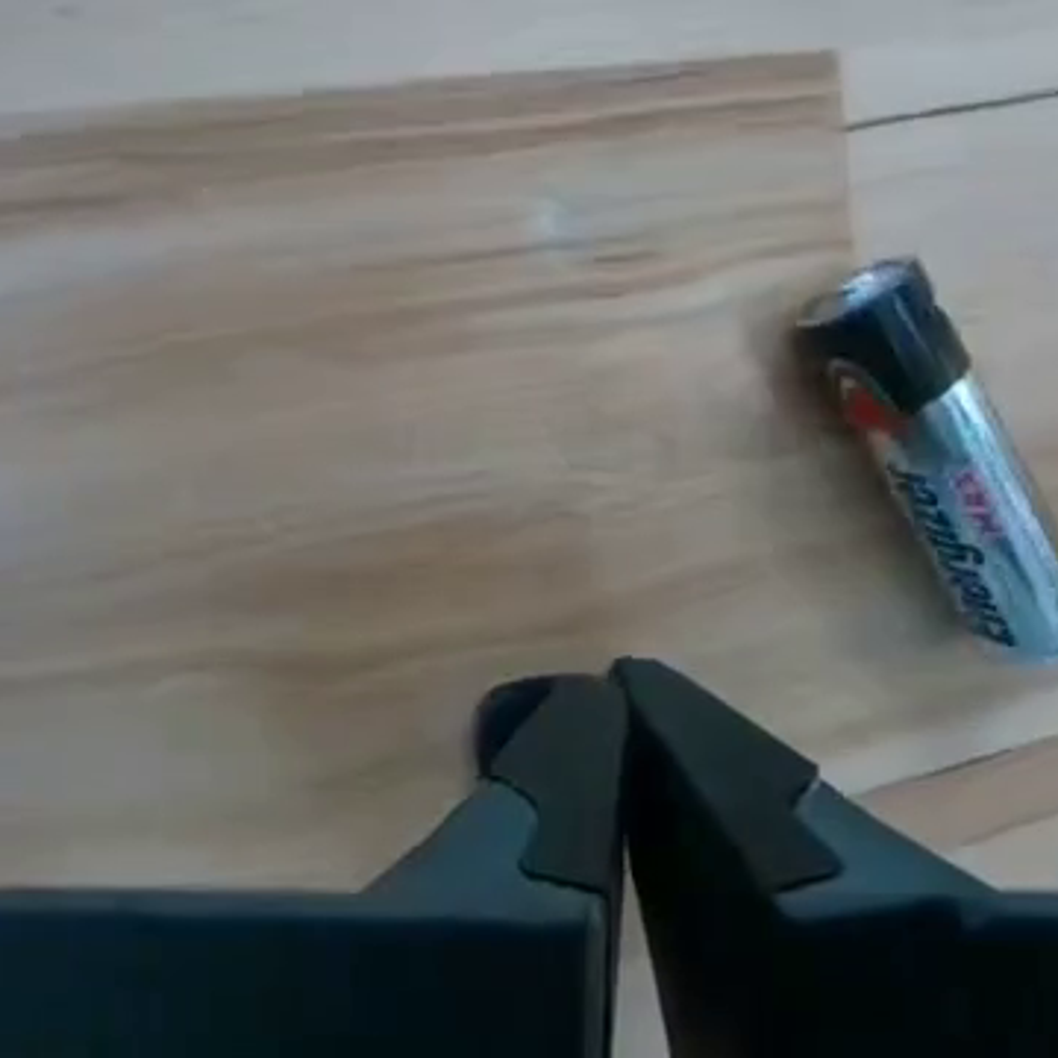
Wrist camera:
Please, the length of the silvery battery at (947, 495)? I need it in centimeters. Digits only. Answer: 5.1
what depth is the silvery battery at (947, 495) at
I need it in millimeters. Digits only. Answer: 105
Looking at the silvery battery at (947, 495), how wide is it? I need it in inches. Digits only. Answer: 0.5
